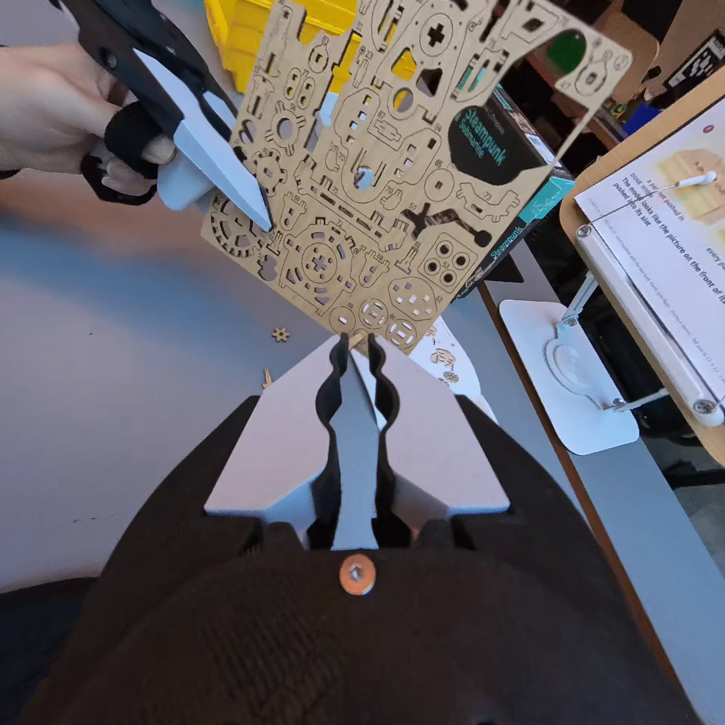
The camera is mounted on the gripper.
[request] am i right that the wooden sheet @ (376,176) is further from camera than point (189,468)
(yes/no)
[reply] yes
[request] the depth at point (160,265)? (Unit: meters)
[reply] Close to 0.282 meters.
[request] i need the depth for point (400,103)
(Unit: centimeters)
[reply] Estimated at 15.9 centimeters.
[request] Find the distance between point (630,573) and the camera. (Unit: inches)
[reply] Looks like 12.4 inches.
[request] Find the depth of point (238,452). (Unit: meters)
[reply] Roughly 0.076 meters.
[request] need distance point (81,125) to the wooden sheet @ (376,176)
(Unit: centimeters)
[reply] Approximately 17.1 centimeters.
